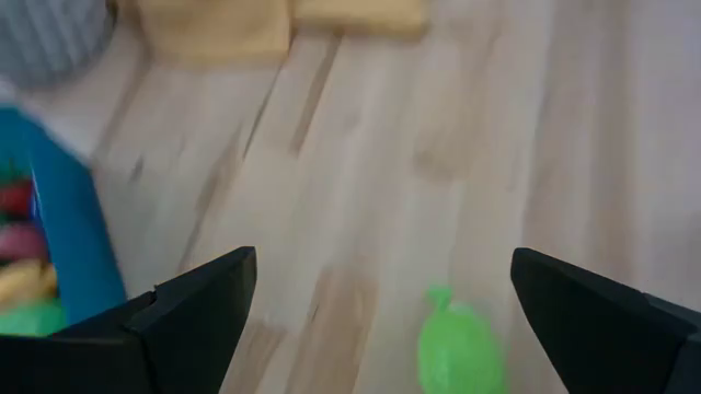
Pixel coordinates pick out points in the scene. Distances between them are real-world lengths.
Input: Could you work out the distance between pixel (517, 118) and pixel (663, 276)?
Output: 151 mm
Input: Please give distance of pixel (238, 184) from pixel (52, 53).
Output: 201 mm
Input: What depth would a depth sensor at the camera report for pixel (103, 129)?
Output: 306 mm
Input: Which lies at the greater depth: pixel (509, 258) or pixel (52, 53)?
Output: pixel (52, 53)
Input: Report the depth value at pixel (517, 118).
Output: 290 mm
